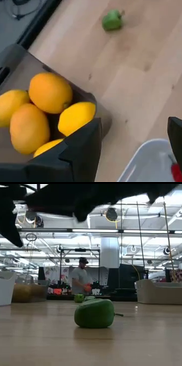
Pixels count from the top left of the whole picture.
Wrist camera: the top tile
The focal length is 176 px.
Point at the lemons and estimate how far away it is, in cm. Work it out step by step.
Position in the image: (46, 108)
Opposite edges: (29, 86), (71, 100)
Span in the image = √((71 - 29)² + (100 - 86)²) = 44 px
Actual span ≈ 6.8 cm
Depth = focal length × actual span / span in the image = 176 × 6.8 / 44 = 27.2 cm
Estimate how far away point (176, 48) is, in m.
0.28
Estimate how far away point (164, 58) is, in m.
0.28
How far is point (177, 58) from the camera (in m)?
0.27
